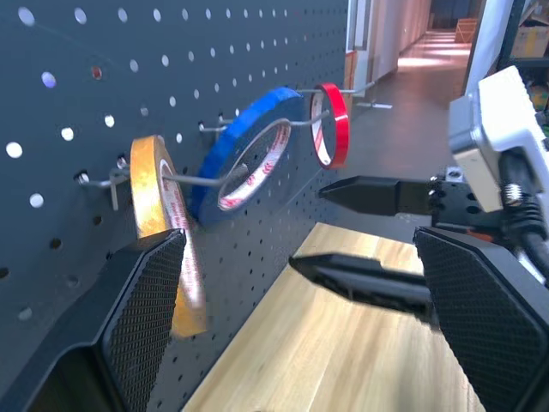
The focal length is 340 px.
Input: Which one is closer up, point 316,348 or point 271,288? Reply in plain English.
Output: point 316,348
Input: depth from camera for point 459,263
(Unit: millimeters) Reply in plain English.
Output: Close to 82 mm.
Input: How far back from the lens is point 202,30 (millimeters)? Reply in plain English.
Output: 222 mm, roughly.
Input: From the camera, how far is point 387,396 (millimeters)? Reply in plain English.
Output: Its depth is about 296 mm.
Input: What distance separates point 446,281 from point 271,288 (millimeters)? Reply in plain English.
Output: My estimate is 332 mm.
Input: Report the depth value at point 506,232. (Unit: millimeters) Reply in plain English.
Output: Looks like 126 mm.
